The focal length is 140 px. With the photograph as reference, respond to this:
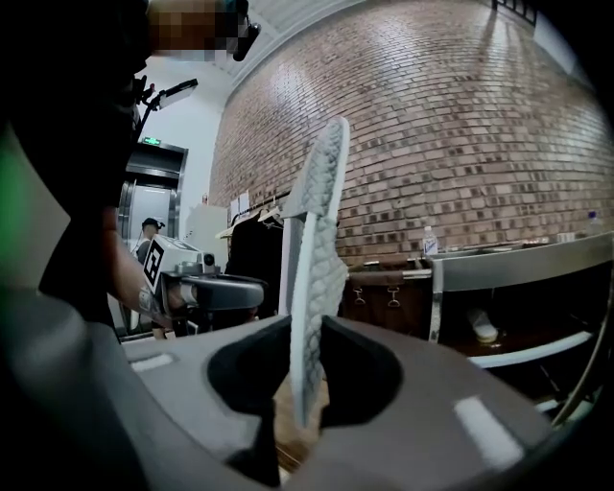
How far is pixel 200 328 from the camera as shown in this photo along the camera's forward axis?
5.93 inches

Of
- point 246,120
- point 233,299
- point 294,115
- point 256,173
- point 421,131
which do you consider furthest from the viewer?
point 246,120

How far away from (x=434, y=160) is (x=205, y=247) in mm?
2273

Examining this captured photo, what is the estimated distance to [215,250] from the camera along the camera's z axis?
1.671 meters

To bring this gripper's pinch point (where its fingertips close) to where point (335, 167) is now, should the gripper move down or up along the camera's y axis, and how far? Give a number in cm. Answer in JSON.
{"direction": "up", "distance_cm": 11.5}

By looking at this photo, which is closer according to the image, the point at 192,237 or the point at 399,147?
the point at 399,147

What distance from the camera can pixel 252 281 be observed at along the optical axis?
16.7 centimetres

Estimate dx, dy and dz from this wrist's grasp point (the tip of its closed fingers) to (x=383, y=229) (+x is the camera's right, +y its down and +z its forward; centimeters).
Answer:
(43.2, -13.9, 67.0)

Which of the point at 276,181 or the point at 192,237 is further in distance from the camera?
the point at 192,237

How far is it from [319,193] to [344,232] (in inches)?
32.94

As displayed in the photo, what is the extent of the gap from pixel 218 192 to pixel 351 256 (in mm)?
2346

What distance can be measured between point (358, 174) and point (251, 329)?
0.988 metres

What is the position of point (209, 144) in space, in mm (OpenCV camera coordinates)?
(-2114, -2139, 2366)

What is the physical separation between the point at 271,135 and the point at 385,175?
51.36 inches

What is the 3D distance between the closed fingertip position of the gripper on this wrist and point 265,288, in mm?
67

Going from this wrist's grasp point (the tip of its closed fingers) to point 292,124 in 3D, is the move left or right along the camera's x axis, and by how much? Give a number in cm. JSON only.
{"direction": "left", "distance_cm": 15.9}

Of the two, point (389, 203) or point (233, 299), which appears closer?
point (233, 299)

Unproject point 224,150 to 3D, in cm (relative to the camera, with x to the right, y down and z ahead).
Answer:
(-152.3, -169.8, 211.3)

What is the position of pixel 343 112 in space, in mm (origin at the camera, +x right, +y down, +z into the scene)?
(271, -1027, 881)

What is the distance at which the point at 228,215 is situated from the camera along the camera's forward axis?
1832mm

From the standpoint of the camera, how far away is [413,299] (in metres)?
0.334

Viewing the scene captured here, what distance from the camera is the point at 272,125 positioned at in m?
1.354

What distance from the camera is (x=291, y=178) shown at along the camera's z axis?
117.8 centimetres

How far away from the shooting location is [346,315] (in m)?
0.488

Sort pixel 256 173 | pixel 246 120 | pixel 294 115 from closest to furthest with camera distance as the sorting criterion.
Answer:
pixel 294 115 → pixel 256 173 → pixel 246 120

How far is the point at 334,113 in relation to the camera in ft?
3.050

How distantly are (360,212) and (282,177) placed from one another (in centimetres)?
78.9
